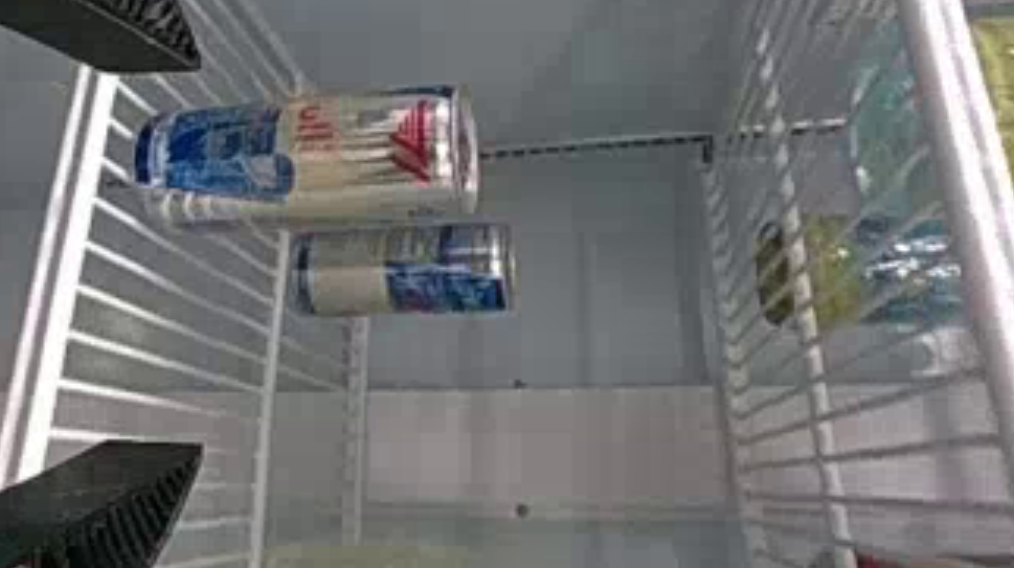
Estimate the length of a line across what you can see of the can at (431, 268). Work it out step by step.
Actual span ≈ 13.0 cm
Endpoints: (292, 272), (512, 267)
Apparent span = sqrt((512 - 292)^2 + (272 - 267)^2) = 220 px
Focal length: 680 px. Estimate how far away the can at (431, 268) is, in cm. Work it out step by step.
Distance = focal length * actual span / apparent span = 680 * 13.0 / 220 = 40.2 cm
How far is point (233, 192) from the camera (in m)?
0.266
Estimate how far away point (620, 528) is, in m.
0.489
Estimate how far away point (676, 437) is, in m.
0.489
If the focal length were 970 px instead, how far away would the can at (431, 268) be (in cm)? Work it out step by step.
Distance = focal length * actual span / apparent span = 970 * 13.0 / 220 = 57.3 cm
